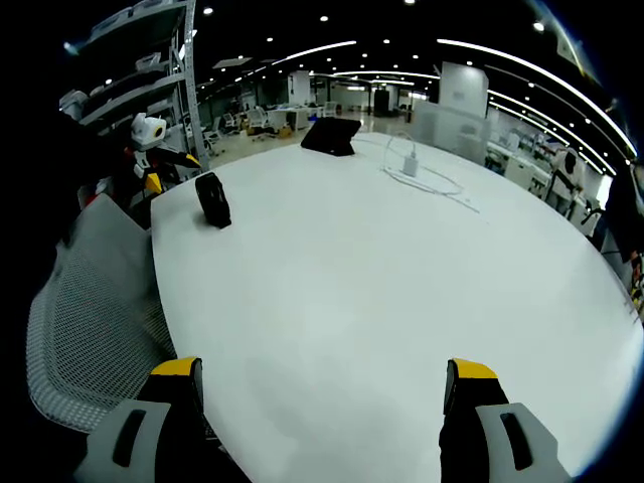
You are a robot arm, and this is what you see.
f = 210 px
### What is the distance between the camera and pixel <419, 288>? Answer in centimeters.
roughly 23.3 cm

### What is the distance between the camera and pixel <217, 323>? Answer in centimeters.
roughly 20.4 cm

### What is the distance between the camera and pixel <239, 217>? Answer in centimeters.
roughly 35.1 cm

